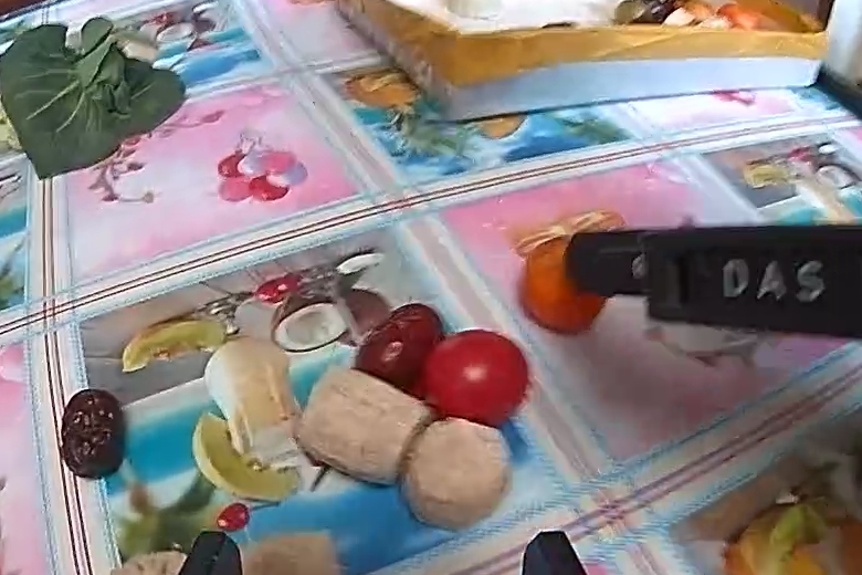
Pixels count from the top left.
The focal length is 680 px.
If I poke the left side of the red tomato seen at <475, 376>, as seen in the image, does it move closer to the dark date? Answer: no
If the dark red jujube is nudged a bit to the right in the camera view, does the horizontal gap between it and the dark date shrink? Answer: no
